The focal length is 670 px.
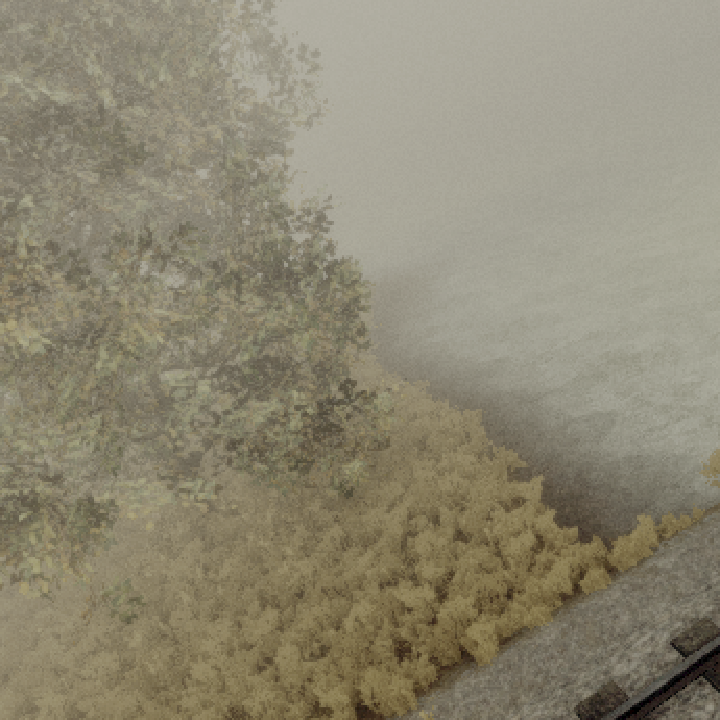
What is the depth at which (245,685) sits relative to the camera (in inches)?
428

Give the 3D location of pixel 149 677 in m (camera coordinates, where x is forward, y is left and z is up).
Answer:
(11.42, 3.38, -5.17)

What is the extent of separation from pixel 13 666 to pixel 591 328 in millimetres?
15658

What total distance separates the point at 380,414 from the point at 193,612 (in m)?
5.11

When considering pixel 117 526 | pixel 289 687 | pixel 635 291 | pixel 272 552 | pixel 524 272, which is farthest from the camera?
pixel 524 272

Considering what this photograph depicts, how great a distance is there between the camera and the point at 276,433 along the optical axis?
12.8 metres

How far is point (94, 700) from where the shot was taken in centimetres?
1122

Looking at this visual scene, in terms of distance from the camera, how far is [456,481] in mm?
13088

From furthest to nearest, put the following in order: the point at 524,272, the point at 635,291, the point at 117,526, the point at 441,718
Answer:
the point at 524,272 → the point at 635,291 → the point at 117,526 → the point at 441,718

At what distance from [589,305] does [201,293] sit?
13.7 metres

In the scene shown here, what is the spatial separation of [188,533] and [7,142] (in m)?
9.52

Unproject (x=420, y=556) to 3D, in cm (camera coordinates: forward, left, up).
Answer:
(1181, -111, -345)

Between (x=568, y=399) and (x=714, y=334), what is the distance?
4.15 m

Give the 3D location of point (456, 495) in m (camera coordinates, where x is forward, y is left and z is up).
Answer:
(12.99, -1.92, -2.64)

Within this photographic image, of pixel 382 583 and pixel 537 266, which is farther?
pixel 537 266

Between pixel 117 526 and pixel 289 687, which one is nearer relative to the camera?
pixel 289 687

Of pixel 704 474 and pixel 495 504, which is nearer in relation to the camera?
pixel 704 474

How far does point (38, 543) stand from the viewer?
10.4 meters
